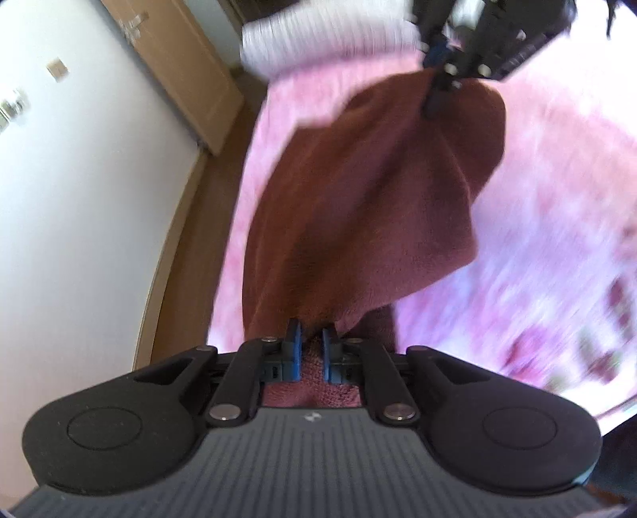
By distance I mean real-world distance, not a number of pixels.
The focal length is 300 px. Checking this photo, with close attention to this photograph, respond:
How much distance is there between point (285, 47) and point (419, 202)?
0.58 meters

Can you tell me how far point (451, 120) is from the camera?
21.3 centimetres

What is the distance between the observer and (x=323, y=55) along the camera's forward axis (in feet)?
1.86

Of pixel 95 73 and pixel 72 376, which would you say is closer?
pixel 72 376

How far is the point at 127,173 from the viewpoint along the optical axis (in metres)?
0.91

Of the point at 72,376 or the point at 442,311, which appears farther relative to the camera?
the point at 72,376

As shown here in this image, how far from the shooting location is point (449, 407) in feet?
0.19

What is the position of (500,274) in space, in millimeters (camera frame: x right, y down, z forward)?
(171, 12, 232)

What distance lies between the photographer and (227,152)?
1.41m

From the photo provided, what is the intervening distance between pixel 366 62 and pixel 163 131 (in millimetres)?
989

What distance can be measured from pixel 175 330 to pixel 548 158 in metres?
1.09

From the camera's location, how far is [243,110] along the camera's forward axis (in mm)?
1624

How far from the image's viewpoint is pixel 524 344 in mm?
193

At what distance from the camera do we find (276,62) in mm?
582

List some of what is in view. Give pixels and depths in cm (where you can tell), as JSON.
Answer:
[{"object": "wooden door", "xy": [187, 72], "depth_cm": 117.9}, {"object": "dark red knitted garment", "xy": [358, 207]}, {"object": "pink flowered bed cover", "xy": [557, 199], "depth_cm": 24.2}, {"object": "wooden floor", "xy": [187, 223], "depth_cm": 120.6}, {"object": "white wall", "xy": [80, 179], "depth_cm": 70.8}]

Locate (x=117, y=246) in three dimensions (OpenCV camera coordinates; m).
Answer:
(-0.645, -0.050, 0.836)

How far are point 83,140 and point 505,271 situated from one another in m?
1.14

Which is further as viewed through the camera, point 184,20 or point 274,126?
point 184,20
